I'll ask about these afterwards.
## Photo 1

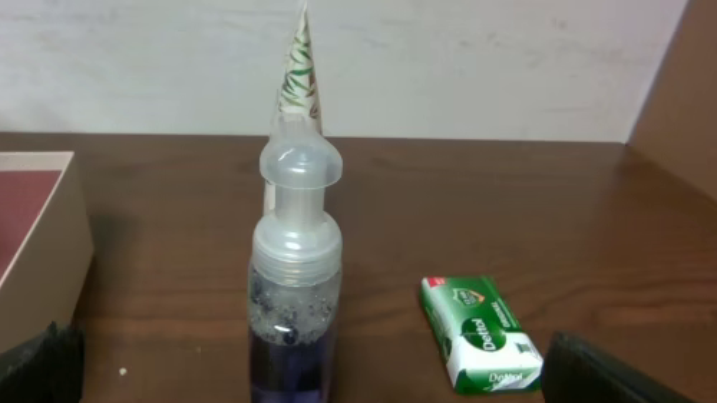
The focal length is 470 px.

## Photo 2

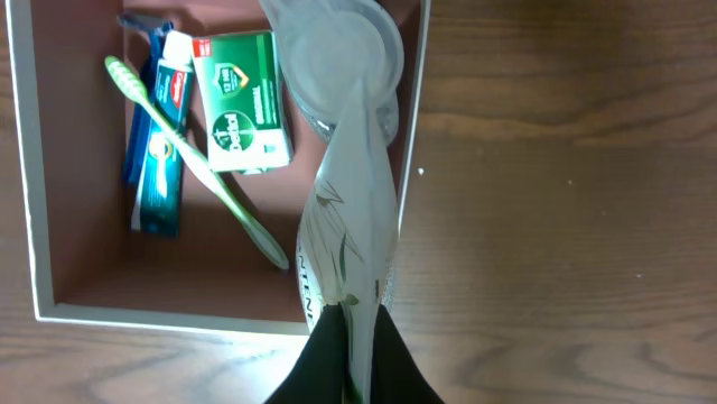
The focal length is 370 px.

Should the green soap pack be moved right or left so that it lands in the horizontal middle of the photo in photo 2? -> right
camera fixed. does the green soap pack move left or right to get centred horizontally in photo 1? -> left
